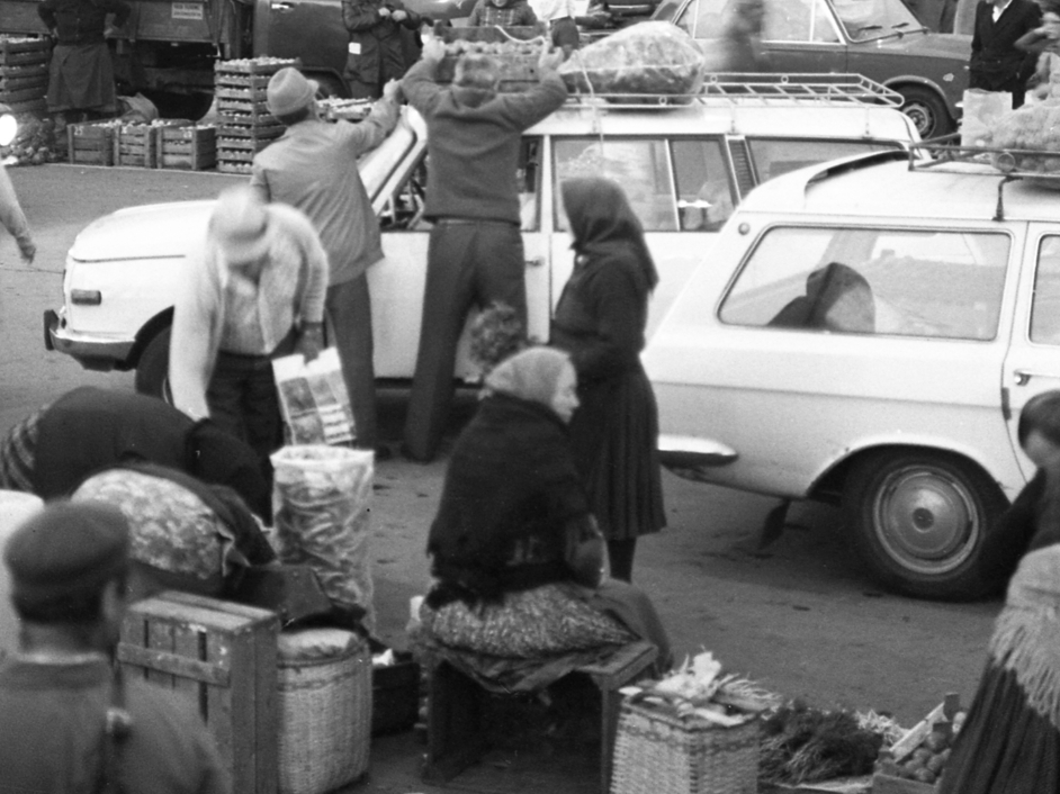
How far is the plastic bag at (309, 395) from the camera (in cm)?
743.8
